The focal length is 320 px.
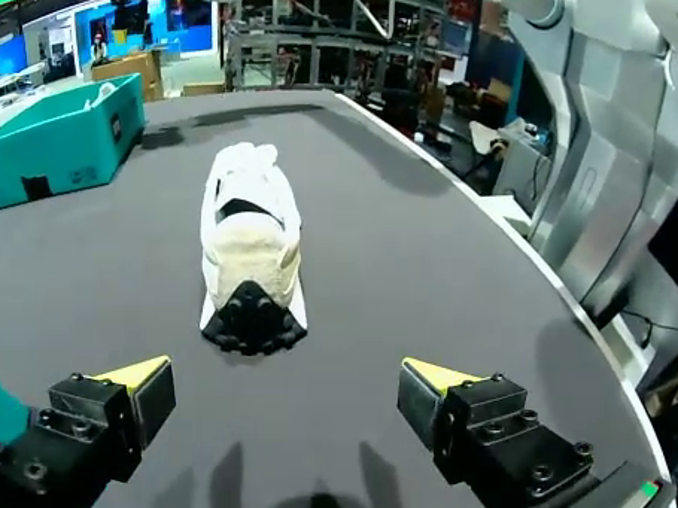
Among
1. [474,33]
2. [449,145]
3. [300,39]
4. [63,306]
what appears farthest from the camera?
[474,33]

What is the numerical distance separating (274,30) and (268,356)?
97.57 inches

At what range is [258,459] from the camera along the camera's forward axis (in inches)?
7.21

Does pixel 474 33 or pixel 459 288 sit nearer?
pixel 459 288

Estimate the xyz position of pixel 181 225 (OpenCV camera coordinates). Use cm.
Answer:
(-20.0, -3.6, 36.5)

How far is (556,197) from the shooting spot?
24.99 inches

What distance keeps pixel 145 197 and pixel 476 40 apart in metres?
4.792

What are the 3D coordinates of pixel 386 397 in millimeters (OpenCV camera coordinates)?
(41, 116, 236)

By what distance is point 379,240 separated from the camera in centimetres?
39.1

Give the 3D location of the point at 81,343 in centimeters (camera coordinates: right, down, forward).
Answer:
(-23.9, 8.8, 21.5)

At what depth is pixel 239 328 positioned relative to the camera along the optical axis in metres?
0.225

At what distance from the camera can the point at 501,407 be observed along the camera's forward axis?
7.3cm

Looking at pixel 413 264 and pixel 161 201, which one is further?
pixel 161 201

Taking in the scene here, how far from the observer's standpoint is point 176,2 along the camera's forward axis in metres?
3.732

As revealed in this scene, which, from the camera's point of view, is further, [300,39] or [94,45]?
[94,45]

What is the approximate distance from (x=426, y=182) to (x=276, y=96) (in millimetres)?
645

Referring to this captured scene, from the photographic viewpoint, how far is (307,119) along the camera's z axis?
2.410 feet

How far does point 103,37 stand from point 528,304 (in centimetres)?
680.6

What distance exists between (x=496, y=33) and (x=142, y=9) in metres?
5.830

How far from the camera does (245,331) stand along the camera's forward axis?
0.750 feet

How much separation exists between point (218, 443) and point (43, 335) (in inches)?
8.54

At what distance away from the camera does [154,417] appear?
3.32 inches

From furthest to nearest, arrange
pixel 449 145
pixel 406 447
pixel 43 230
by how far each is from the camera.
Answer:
pixel 449 145, pixel 43 230, pixel 406 447
